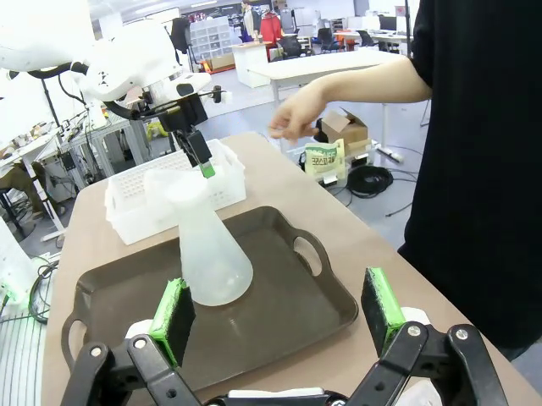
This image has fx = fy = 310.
pixel (461, 174)–the standing flask @ (207, 245) distance: 0.352m
pixel (443, 315)–pixel (146, 98) distance: 0.599m
pixel (511, 181)–pixel (404, 340) distance: 0.328m
pixel (161, 160)–pixel (8, 167) distance: 2.394m
pixel (511, 181) range from camera: 0.287m
